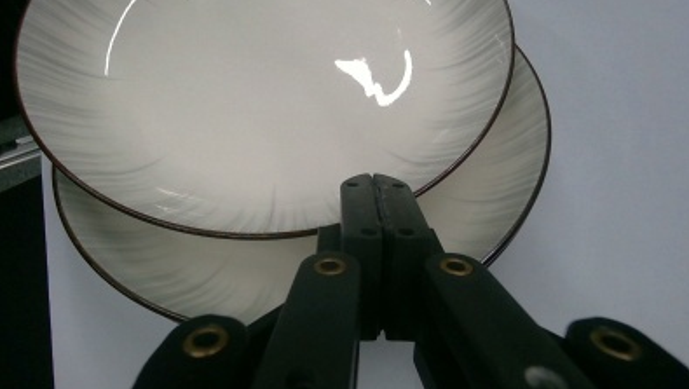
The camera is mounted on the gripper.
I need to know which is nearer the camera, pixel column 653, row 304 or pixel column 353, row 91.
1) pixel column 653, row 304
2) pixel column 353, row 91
1
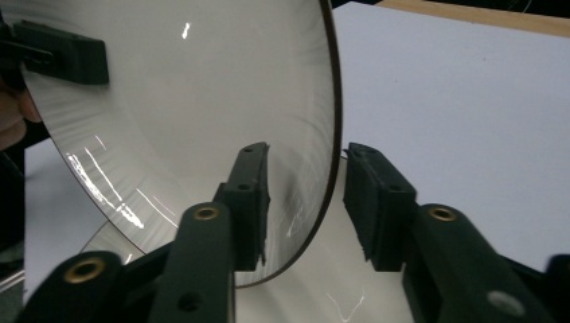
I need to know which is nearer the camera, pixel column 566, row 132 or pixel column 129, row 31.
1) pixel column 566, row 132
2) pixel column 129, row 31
2
